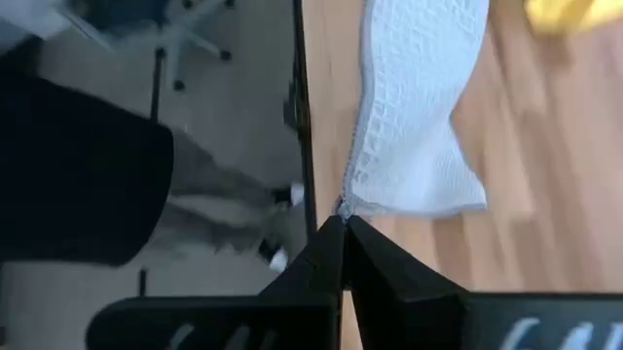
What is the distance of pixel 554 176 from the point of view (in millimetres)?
410

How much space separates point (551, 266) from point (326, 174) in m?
0.340

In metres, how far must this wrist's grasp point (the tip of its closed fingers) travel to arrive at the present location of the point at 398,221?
0.394

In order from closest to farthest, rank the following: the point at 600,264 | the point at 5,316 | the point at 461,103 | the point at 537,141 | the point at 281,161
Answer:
1. the point at 600,264
2. the point at 537,141
3. the point at 461,103
4. the point at 281,161
5. the point at 5,316

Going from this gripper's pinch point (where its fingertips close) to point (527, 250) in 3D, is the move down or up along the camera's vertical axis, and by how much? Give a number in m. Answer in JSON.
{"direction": "down", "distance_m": 0.077}

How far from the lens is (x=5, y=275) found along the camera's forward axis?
2484 mm

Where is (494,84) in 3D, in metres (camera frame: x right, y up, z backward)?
(0.264, 0.137, -0.464)

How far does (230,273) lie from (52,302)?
155.3 centimetres

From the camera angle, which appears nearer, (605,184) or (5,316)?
(605,184)

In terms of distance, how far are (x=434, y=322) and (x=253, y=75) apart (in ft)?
6.280

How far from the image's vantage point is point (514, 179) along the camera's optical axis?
16.88 inches

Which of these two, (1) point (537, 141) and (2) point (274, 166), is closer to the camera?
(1) point (537, 141)

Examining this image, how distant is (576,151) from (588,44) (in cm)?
15.1

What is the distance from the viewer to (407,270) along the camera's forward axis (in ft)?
0.222

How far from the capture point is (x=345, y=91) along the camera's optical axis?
0.569m

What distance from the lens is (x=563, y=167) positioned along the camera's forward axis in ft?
1.339

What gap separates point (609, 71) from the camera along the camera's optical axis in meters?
0.408

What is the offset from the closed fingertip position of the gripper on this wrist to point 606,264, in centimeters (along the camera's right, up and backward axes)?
(33.3, -8.6, -26.1)

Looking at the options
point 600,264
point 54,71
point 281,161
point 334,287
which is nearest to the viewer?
point 334,287

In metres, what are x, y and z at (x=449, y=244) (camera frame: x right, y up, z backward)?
(0.188, -0.096, -0.447)

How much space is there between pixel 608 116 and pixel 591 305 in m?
0.507

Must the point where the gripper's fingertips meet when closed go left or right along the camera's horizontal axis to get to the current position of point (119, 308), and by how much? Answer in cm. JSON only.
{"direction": "left", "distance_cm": 3.3}

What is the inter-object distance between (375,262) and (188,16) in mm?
2320

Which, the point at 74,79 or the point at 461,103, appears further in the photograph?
the point at 74,79

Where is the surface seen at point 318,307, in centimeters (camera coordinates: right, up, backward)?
(0.0, -1.5, -3.5)

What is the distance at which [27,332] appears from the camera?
7.232 feet

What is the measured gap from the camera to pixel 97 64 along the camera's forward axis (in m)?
2.523
